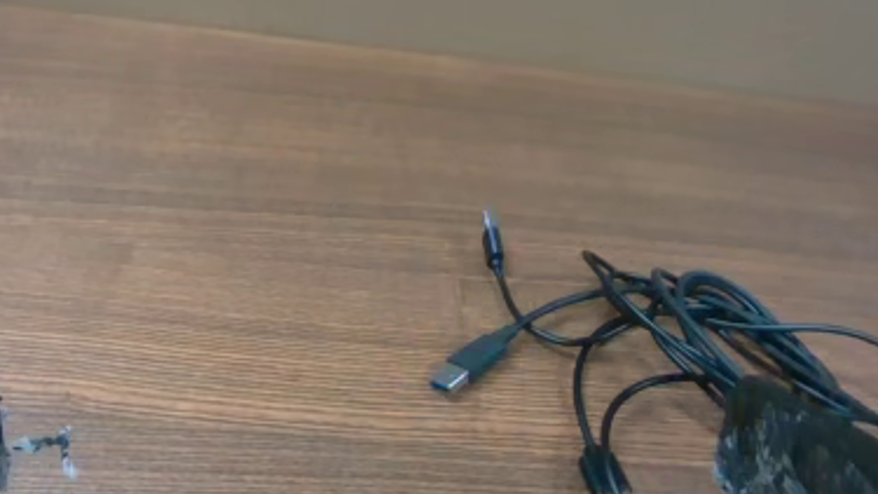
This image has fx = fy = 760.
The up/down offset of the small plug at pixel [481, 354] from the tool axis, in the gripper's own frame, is 6 inches down.
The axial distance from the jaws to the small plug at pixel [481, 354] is 7 inches.
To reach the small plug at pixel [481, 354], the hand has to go right.
